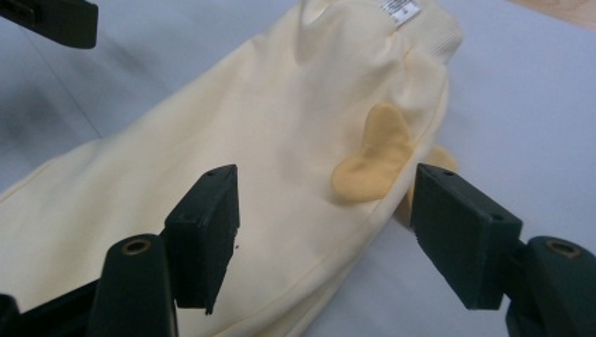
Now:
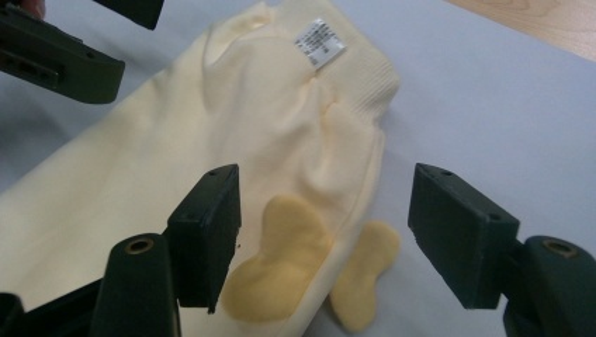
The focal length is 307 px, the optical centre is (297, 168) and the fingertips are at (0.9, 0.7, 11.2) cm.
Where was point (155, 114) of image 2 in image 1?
[255, 66]
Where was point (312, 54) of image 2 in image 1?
[394, 14]
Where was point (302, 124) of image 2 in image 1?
[390, 61]
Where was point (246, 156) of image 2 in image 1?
[342, 88]
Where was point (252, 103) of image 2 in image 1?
[349, 47]
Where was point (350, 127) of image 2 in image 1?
[427, 63]
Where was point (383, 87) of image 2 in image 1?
[450, 39]
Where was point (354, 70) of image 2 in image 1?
[427, 27]
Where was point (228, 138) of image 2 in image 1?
[328, 75]
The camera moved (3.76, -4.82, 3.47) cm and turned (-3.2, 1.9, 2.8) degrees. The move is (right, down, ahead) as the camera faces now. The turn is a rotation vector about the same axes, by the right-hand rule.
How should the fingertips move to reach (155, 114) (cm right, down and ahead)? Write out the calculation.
Match in image 1: (255, 66)
Lens distortion: small
Corrected for the turn = (255, 66) rotated by (3.2, -1.9, -2.8) degrees = (238, 48)
Disparity in x = 238 - 155 = 83 px
Pixels from centre = 238 - 297 = -59 px
Depth = (focal length * move right - pixels from centre * move ahead) / disparity = (307 * 3.76 - (-59) * 3.47) / 83 = (1154.32 - (-204.73)) / 83 = 1359.05 / 83 = 16.4 cm
Right of the camera = (x - centre x) * depth / focal length = (155 - 297) * 16.4 / 307 = -7.6 cm
Down from the camera = (y - centre y) * depth / focal length = (114 - 168) * 16.4 / 307 = -2.9 cm
From the fingertips = (right, down, depth) - fingertips = (-7.6, -2.9, 16.4) - (0.9, 0.7, 11.2) = (-8.5, -3.6, 5.2) cm
Between the fingers? no
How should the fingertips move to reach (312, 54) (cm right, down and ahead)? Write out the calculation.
Match in image 1: (394, 14)
Lens distortion: small
Corrected for the turn = (394, 14) rotated by (3.2, -1.9, -2.8) degrees = (378, -11)
Disparity in x = 378 - 312 = 66 px
Pixels from centre = 378 - 297 = 81 px
Depth = (focal length * move right - pixels from centre * move ahead) / disparity = (307 * 3.76 - 81 * 3.47) / 66 = (1154.32 - 281.07) / 66 = 873.25 / 66 = 13.2 cm
Right of the camera = (x - centre x) * depth / focal length = (312 - 297) * 13.2 / 307 = 0.6 cm
Down from the camera = (y - centre y) * depth / focal length = (54 - 168) * 13.2 / 307 = -4.9 cm
From the fingertips = (right, down, depth) - fingertips = (0.6, -4.9, 13.2) - (0.9, 0.7, 11.2) = (-0.3, -5.6, 2.0) cm
Between the fingers? no
